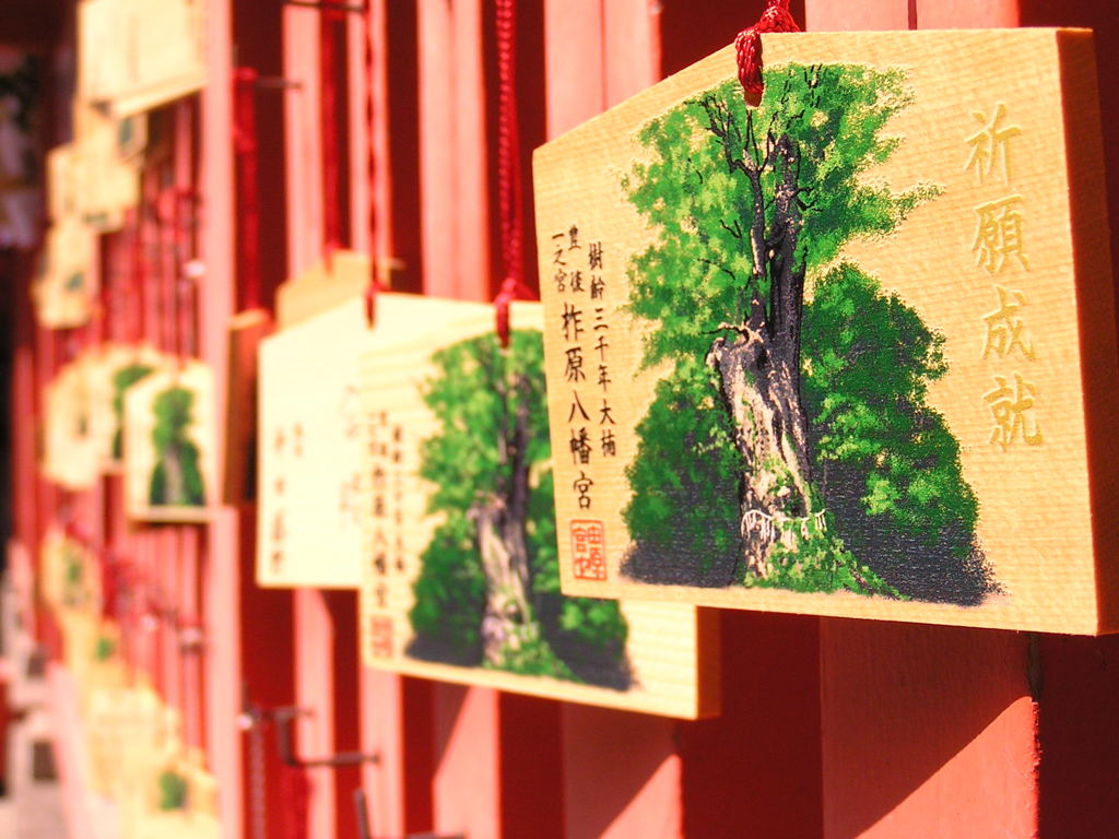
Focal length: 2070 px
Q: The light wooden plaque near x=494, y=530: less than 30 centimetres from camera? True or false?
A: false
